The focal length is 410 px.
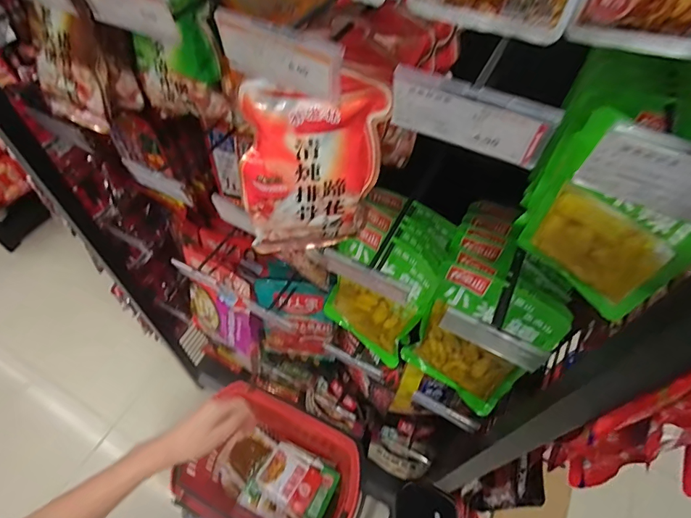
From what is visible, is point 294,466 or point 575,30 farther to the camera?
point 294,466

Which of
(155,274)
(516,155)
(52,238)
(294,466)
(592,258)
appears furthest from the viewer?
(52,238)

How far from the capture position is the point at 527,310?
500mm

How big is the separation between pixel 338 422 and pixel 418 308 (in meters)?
0.63

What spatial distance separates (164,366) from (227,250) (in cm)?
89.4

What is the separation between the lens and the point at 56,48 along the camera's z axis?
53.6 centimetres

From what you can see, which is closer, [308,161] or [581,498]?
[308,161]

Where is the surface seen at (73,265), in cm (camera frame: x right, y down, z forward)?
(-137.7, 3.2, 200.8)

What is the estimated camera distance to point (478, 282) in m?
0.52

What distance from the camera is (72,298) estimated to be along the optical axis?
6.926 ft

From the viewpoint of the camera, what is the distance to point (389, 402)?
0.82 metres

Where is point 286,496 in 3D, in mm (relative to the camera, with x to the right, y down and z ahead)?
(-170, 670, 1152)

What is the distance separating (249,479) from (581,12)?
4.295 ft

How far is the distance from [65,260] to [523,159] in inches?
89.79

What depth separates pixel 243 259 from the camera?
0.85 m

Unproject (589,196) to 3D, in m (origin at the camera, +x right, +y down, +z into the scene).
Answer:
(0.196, -0.051, 0.345)

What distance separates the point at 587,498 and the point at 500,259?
1.20m

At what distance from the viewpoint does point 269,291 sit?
2.619 ft

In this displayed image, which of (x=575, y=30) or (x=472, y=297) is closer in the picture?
(x=575, y=30)

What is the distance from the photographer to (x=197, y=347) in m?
1.36

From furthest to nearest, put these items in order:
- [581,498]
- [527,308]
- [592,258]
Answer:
[581,498] → [527,308] → [592,258]

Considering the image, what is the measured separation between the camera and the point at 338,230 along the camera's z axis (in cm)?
46.0

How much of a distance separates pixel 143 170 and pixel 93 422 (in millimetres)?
2245
